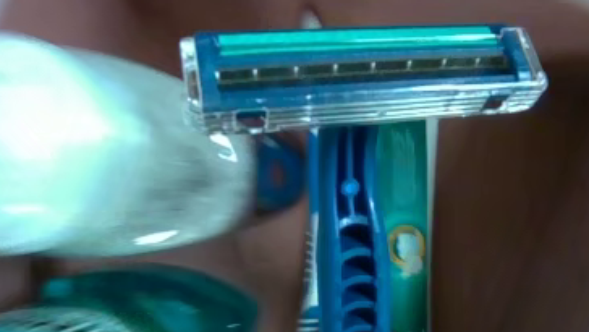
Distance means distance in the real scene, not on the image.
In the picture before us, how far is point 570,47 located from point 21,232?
0.519ft

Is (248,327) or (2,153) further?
(248,327)

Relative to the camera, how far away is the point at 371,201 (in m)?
0.08

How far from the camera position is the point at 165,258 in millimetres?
231

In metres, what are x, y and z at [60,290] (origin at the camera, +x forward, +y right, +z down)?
(0.175, -0.074, 0.040)

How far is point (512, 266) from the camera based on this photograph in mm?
205

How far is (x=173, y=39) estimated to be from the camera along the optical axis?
0.768ft

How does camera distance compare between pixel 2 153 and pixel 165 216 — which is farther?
pixel 165 216

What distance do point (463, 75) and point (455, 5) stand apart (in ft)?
0.36

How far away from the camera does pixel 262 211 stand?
19.7cm

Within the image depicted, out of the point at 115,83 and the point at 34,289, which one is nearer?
the point at 115,83

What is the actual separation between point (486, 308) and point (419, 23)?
0.389 feet

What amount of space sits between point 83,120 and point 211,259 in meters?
0.13

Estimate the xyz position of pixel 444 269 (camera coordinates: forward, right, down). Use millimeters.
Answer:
(210, 62, 43)

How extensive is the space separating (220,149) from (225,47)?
59 millimetres

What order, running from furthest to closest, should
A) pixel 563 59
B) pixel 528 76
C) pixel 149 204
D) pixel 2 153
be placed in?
pixel 563 59, pixel 149 204, pixel 2 153, pixel 528 76

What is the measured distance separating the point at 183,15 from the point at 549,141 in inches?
6.38

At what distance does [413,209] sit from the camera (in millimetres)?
197

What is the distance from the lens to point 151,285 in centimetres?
19.1

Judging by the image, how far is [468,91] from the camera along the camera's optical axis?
0.238ft

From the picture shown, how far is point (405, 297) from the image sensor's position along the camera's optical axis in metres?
0.19

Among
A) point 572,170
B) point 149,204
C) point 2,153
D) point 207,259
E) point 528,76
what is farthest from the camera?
point 207,259

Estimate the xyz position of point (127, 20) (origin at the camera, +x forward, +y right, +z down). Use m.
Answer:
(0.229, -0.068, -0.059)
